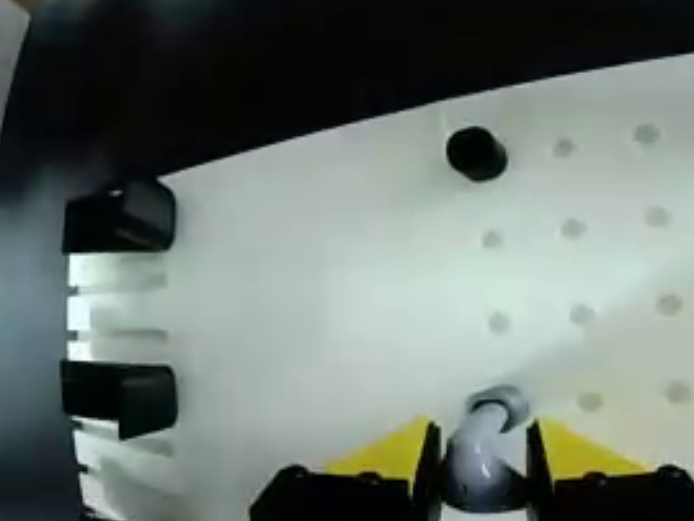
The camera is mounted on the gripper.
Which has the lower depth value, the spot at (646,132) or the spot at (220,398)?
spot at (646,132)
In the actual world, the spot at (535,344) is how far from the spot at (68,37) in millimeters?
339
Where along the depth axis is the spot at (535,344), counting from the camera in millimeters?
119
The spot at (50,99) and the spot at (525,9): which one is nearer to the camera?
spot at (525,9)
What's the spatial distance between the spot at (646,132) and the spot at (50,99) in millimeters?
331
